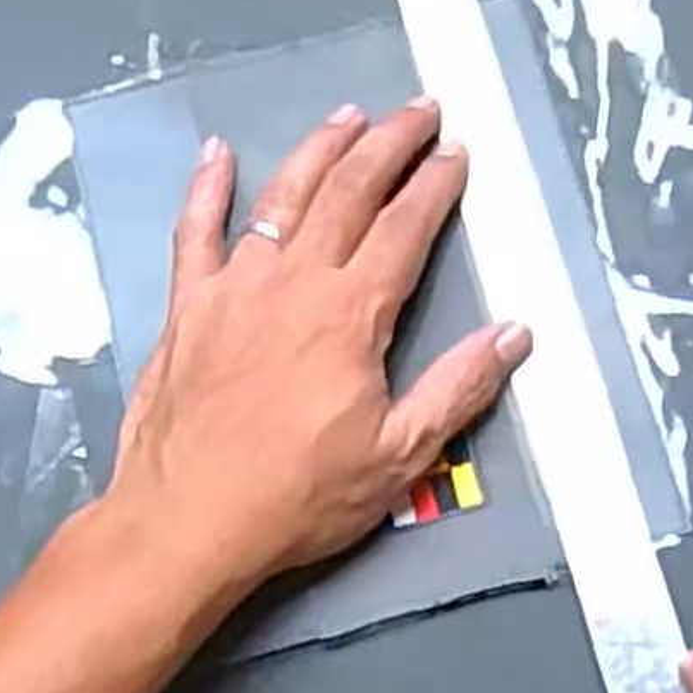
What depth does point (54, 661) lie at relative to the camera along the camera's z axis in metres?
0.353

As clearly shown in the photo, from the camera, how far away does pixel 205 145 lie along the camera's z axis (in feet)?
1.516

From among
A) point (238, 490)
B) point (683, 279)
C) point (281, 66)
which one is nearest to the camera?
point (238, 490)

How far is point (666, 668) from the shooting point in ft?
1.250

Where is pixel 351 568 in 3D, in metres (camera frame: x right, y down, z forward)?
(0.002, 0.075, 0.413)

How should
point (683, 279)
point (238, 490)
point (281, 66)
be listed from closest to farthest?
point (238, 490) → point (683, 279) → point (281, 66)

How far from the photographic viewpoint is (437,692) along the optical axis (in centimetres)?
39.6

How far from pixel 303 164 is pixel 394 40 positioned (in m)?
0.071

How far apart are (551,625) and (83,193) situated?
233 millimetres

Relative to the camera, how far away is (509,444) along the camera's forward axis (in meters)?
0.416

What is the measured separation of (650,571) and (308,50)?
234 millimetres

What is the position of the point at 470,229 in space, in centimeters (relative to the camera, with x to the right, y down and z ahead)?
(4.5, -4.2, 44.7)

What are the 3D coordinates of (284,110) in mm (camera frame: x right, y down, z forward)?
(-22, -87, 471)

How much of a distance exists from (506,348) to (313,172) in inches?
3.58

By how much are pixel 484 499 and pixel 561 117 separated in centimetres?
14.6

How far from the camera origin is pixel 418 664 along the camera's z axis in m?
0.400

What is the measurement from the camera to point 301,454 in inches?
14.96

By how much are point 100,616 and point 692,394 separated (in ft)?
0.676

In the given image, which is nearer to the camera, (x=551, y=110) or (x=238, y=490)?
(x=238, y=490)

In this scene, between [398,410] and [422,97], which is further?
[422,97]

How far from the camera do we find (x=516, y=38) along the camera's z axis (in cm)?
46.5

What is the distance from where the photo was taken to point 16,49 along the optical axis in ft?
1.626
